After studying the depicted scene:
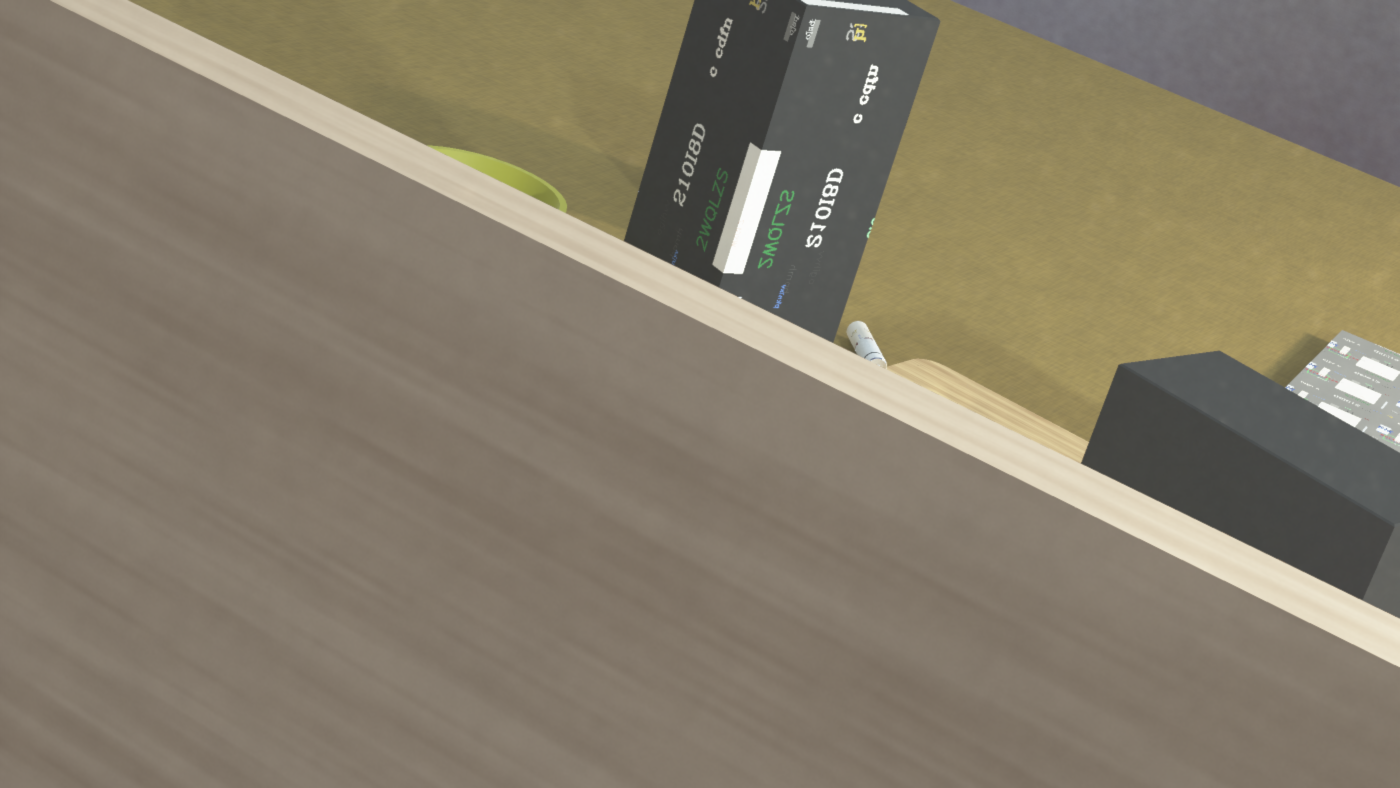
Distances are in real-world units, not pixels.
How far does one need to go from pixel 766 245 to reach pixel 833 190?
35 mm

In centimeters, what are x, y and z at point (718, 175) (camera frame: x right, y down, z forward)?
(0.7, -8.5, 97.8)

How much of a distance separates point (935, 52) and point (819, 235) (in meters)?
0.870

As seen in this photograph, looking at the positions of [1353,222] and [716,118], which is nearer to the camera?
[716,118]

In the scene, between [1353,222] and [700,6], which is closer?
[700,6]

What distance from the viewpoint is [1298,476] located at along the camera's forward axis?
3.157 ft

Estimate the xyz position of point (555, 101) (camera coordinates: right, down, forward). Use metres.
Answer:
(-0.084, -0.170, 1.453)

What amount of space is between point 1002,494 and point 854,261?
22.58 inches

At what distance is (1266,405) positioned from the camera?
1019mm

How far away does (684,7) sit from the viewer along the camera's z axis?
1.744m

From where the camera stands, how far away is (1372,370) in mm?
1397

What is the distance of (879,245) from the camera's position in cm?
138.1

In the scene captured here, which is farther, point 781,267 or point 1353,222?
point 1353,222

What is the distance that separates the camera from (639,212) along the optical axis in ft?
3.342

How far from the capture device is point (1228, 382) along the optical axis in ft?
3.386

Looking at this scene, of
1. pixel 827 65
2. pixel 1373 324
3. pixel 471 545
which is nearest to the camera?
pixel 471 545

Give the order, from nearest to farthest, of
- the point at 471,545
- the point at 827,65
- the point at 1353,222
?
the point at 471,545, the point at 827,65, the point at 1353,222

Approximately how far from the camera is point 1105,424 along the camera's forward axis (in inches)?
40.25

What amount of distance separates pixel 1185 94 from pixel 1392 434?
285.6 cm

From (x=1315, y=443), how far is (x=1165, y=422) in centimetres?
5.9

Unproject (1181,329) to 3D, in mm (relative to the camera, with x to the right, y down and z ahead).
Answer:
(269, -36, 1399)

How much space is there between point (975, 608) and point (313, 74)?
97.8cm

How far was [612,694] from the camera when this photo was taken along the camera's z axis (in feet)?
1.630
